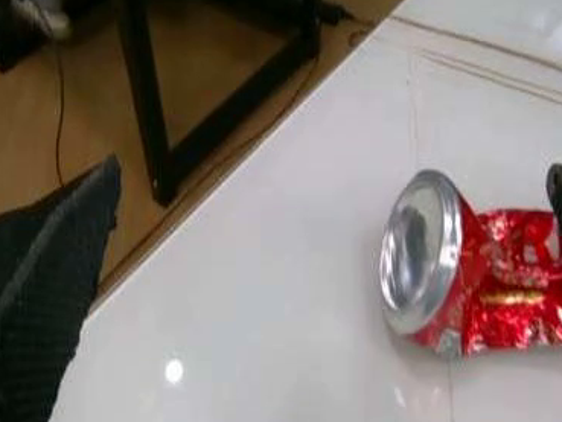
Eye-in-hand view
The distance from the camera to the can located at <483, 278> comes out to 21.9 cm.
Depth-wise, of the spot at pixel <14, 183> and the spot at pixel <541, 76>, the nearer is the spot at pixel <541, 76>.
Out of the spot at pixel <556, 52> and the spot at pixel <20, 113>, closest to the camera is the spot at pixel <556, 52>.
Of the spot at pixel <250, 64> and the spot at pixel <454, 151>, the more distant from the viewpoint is the spot at pixel <250, 64>.
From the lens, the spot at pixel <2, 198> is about 138.3 cm away.
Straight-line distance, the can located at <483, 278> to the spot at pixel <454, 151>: 10.1 cm.
